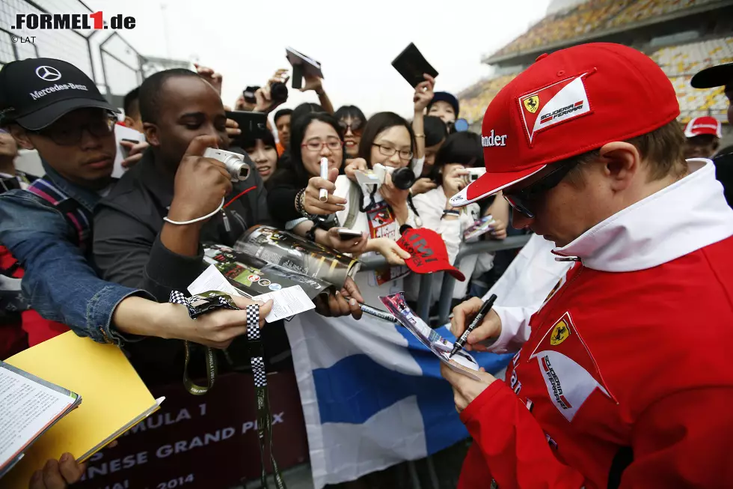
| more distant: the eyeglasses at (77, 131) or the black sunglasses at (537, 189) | the eyeglasses |
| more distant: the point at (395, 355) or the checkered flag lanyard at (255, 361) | the point at (395, 355) |
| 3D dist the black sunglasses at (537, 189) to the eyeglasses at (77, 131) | 0.807 m |
